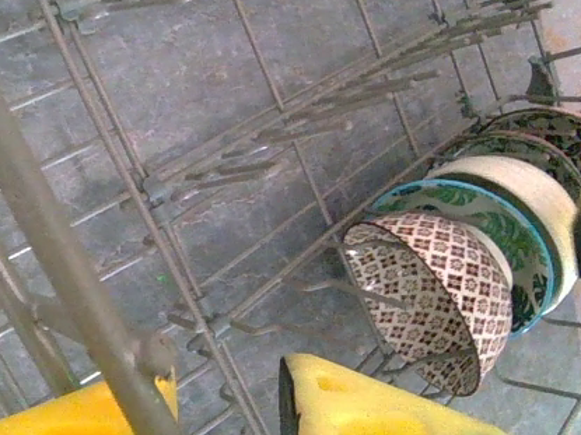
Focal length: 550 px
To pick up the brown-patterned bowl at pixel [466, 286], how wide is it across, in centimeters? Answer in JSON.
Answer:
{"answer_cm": 10.4}
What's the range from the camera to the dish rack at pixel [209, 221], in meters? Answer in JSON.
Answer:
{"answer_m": 0.354}
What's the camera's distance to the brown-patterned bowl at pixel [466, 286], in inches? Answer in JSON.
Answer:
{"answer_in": 11.5}
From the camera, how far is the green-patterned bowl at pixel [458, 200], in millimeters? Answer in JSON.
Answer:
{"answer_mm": 332}
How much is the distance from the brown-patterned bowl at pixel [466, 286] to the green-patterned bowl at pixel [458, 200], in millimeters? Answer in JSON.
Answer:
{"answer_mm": 61}
